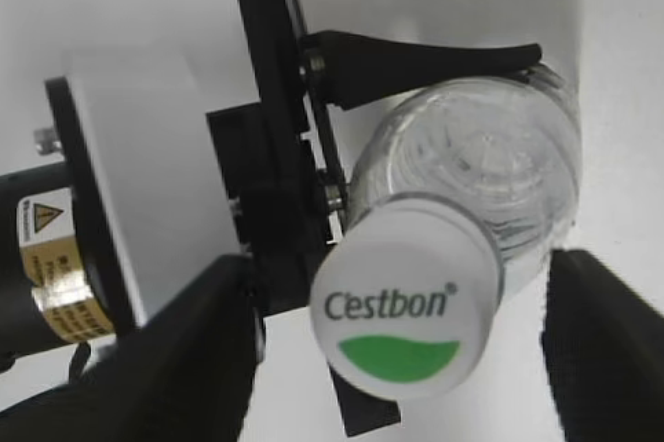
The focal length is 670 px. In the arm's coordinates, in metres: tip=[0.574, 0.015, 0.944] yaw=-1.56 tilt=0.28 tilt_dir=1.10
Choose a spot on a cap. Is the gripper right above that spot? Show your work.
Cap: pixel (405, 318)
Spot straight below the gripper: (401, 302)
Offset right in the image ~ 0.002 m
Offset up in the image ~ 0.002 m
Image right, in the arm's axes = (cos(yaw), sin(yaw)) = (cos(-1.56), sin(-1.56)) = (0.011, -1.000)
Image up, in the arm's axes = (-sin(yaw), cos(yaw)) = (1.000, 0.011)
Move = offset right * image right + offset up * image up = 0.002 * (0.011, -1.000) + 0.002 * (1.000, 0.011) = (0.002, -0.002) m
Goal = tip + move = (0.574, 0.015) + (0.002, -0.002) = (0.576, 0.013) m
Distance to move = sqrt(0.002**2 + (-0.002)**2) = 0.003 m
Lined up (within 0.02 m)? 0.003 < 0.02, so yes
